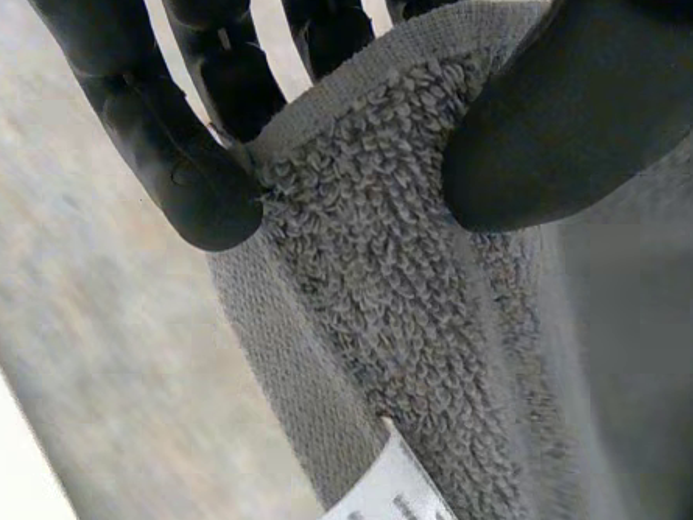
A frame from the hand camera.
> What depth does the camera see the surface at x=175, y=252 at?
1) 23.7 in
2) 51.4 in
1
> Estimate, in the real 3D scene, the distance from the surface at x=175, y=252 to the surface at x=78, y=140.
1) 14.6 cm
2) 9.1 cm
1
